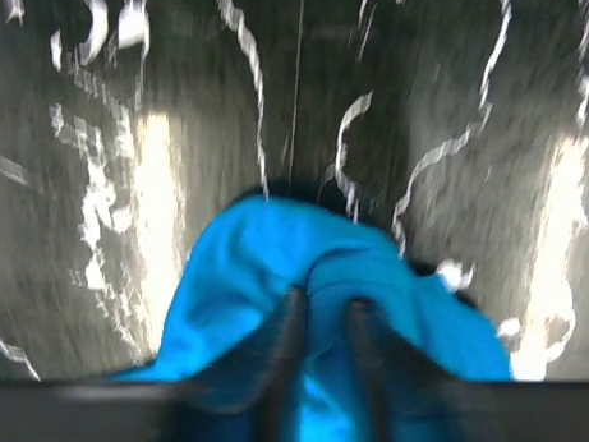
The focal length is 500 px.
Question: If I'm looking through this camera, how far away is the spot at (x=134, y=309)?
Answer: 17.6 cm

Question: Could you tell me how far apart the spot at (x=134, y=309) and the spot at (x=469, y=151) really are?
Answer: 12.4 cm

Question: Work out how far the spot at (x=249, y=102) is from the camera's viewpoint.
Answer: 15.4 cm

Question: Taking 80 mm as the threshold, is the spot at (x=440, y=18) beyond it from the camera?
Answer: Yes

